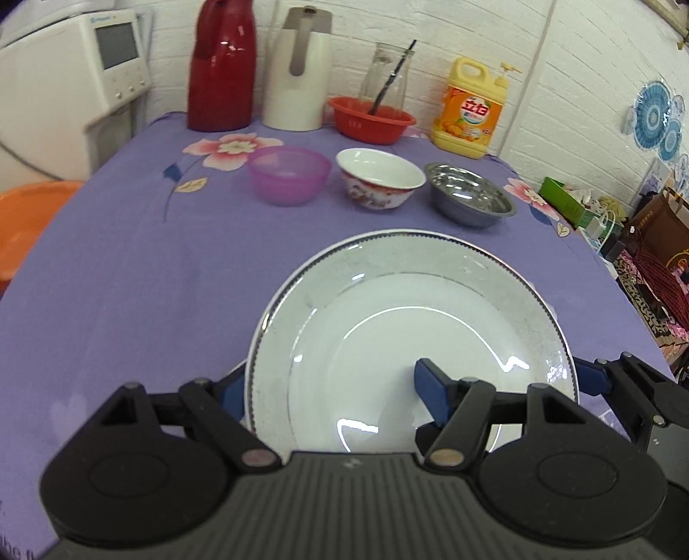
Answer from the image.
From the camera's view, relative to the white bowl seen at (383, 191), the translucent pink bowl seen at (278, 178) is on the left.
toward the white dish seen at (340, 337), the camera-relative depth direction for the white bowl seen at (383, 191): closer
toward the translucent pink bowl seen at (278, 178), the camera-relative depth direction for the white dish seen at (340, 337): farther
